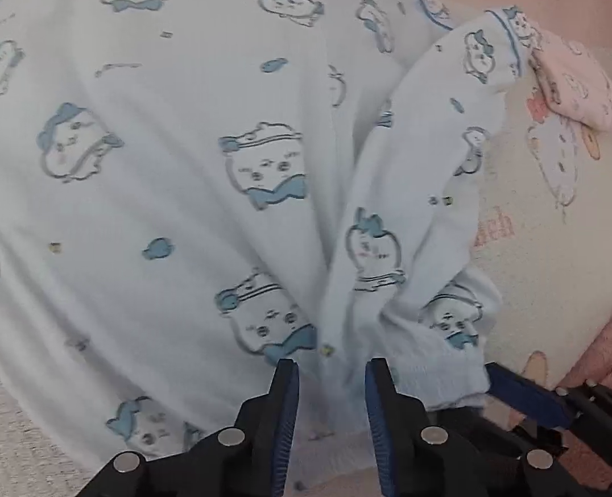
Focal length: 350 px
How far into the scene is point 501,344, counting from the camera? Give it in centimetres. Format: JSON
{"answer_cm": 21.8}

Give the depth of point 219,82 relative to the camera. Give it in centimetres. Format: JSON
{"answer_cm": 14.8}

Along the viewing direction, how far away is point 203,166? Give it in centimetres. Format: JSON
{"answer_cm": 14.0}

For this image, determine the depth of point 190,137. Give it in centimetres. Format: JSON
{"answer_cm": 13.9}

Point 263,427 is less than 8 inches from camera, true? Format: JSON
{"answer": true}

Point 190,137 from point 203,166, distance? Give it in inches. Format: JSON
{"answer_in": 0.6}

